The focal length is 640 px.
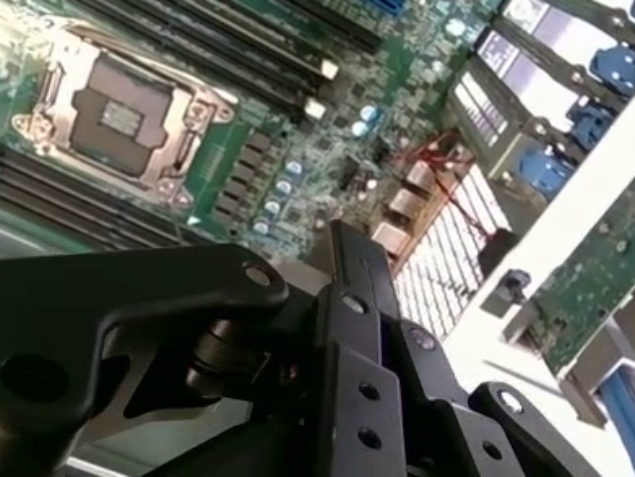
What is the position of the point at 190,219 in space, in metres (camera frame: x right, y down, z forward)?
(-0.072, -0.010, 0.369)

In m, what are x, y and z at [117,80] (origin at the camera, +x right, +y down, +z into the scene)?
(-0.101, -0.080, 0.331)

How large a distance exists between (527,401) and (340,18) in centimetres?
24.3

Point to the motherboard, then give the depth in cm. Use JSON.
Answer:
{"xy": [341, 138], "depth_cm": 34.6}

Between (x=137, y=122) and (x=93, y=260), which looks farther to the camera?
(x=137, y=122)

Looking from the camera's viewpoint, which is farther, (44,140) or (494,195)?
(44,140)

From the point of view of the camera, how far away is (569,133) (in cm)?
22.9

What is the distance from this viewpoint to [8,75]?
333 mm

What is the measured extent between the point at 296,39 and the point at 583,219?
177 mm

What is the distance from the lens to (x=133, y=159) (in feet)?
1.150

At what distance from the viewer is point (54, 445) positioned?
0.215 feet

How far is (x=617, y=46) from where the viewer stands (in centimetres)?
20.9

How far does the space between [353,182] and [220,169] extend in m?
0.073

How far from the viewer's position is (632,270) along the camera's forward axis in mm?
321

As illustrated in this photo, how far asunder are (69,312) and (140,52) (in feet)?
0.884

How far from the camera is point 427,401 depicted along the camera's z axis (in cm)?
10.2

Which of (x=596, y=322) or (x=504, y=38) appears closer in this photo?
(x=504, y=38)

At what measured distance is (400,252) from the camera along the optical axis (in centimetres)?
34.4
